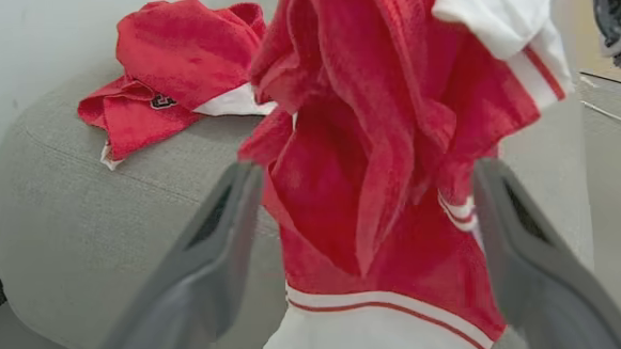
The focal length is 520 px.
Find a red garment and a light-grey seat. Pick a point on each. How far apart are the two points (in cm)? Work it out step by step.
Red garment: at (185, 43), depth ≈ 45.7 cm
Light-grey seat: at (90, 221), depth ≈ 43.7 cm
Difference across the image ≈ 17.1 cm
Depth difference = 45.7 - 43.7 = 2.0 cm
Total distance = sqrt(difference across the image^2 + depth difference^2) = sqrt(17.1^2 + 2.0^2) = 17.2 cm
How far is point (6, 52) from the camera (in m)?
0.58
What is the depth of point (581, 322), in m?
0.07
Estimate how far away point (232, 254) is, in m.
0.09
